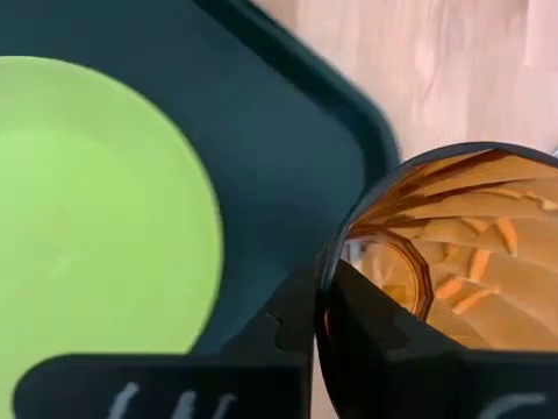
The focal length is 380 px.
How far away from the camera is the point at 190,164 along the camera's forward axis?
252mm

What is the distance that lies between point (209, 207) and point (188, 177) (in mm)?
25

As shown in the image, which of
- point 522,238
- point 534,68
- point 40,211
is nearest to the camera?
point 522,238

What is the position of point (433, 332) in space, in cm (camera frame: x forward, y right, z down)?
(6.4, 2.6, 2.1)

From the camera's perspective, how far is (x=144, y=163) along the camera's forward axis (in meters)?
0.250

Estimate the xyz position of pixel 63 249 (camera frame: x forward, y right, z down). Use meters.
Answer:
(0.250, -0.145, 0.027)

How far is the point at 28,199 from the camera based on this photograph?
0.800 feet

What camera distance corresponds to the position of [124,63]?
26.0 cm

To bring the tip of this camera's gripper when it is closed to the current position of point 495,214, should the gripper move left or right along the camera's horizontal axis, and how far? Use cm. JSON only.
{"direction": "right", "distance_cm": 6.4}

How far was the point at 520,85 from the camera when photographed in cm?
29.5

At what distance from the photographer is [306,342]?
62 mm

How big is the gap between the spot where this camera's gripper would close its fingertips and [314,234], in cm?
17.2

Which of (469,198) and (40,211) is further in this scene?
(40,211)

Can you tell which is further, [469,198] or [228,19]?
[228,19]

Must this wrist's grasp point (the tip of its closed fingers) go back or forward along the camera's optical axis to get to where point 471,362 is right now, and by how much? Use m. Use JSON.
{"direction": "back", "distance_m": 0.074}

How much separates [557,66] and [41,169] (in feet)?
1.287

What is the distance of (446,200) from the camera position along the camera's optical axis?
0.130 metres

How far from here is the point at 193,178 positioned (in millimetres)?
250

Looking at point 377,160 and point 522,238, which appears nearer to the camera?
point 522,238

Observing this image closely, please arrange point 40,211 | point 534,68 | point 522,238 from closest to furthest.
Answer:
point 522,238 → point 40,211 → point 534,68

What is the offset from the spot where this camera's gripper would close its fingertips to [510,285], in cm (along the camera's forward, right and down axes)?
(1.8, 6.9, 0.7)

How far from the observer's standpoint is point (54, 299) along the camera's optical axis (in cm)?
25.2

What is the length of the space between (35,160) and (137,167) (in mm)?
65

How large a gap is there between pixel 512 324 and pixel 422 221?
0.044 meters

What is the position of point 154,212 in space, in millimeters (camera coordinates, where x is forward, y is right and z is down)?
(248, -83, 2)

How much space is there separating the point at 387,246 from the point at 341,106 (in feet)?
0.523
